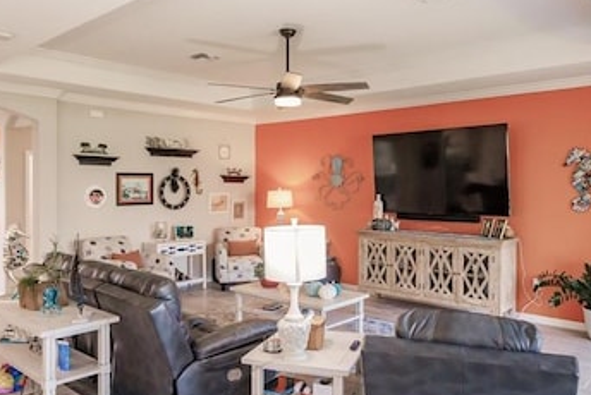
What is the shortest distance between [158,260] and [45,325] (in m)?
4.15

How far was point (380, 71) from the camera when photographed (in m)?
6.00

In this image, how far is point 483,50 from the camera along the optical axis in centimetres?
510

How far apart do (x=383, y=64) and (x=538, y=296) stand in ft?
9.94

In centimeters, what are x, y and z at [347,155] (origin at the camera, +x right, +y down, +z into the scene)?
(74, -58, 721)

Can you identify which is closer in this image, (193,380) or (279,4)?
(193,380)

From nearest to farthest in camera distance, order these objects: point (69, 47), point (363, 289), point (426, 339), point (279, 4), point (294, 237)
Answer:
point (426, 339)
point (294, 237)
point (279, 4)
point (69, 47)
point (363, 289)

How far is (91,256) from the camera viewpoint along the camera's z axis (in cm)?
640

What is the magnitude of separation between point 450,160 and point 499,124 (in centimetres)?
65

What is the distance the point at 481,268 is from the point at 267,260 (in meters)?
3.36

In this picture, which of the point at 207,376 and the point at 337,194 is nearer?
the point at 207,376

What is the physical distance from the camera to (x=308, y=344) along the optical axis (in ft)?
9.16

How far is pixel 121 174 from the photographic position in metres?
7.04

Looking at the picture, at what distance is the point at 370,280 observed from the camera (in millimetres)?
6367

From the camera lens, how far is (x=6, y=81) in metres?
5.56

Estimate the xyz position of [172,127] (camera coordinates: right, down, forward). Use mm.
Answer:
(-1744, -990, 7601)

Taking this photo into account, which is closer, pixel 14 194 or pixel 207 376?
pixel 207 376

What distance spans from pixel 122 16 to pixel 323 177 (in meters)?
3.86

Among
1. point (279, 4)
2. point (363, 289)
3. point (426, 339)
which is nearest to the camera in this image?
point (426, 339)

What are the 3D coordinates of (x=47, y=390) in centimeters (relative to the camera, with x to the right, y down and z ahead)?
(-134, 105, 286)

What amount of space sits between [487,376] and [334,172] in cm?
539

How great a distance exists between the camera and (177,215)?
766 centimetres

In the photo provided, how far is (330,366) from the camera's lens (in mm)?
2523
